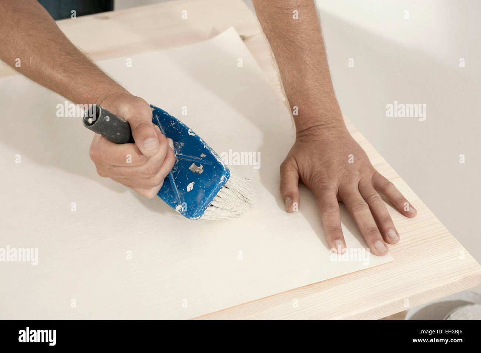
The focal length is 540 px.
Camera distance of the paste brush @ <188, 171>? Roughly is fine. The camera's distance to the paste brush @ <188, 171> comes out to 64 centimetres.
